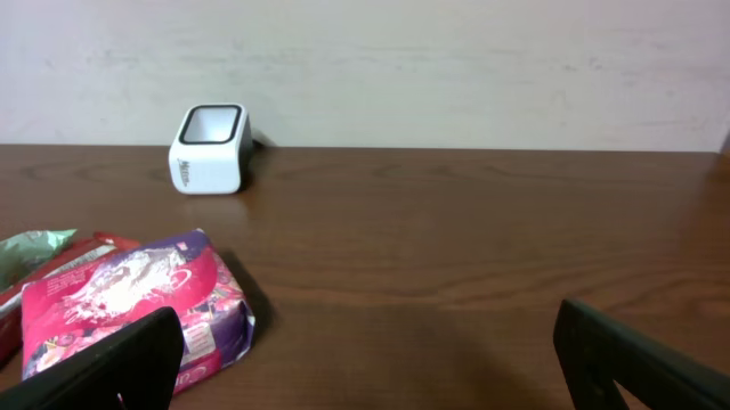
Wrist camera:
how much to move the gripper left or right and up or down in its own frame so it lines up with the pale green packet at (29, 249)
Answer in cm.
30 cm left; 10 cm down.
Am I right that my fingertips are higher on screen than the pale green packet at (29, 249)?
No.
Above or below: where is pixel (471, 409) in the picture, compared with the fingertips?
Below.
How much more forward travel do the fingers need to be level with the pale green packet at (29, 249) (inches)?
Roughly 8 in.
